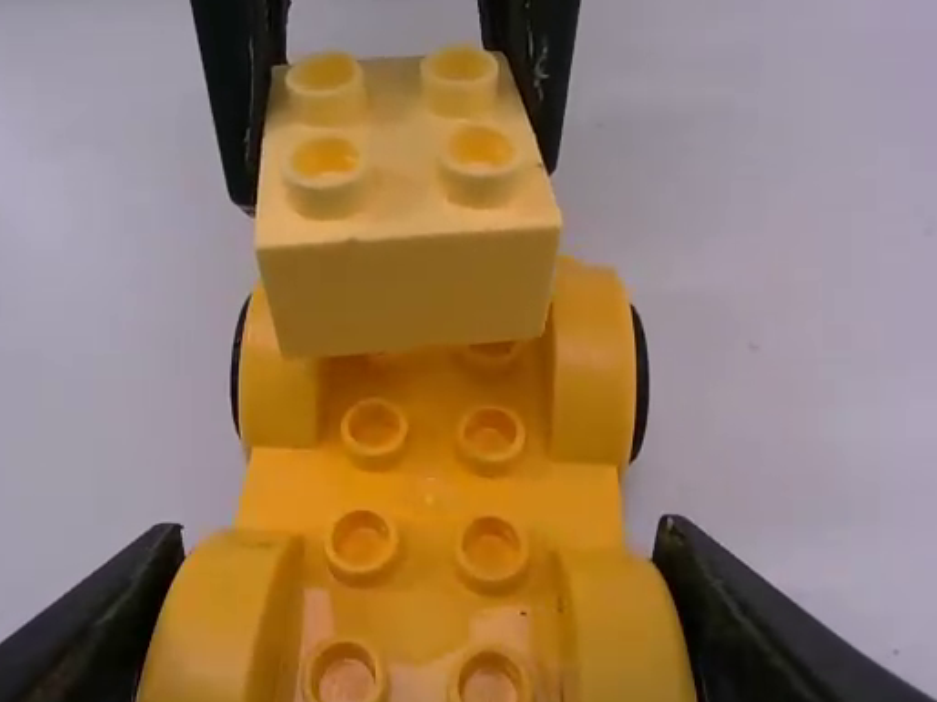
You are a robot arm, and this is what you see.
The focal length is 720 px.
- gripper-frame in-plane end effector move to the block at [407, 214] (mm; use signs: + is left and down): 2, -47
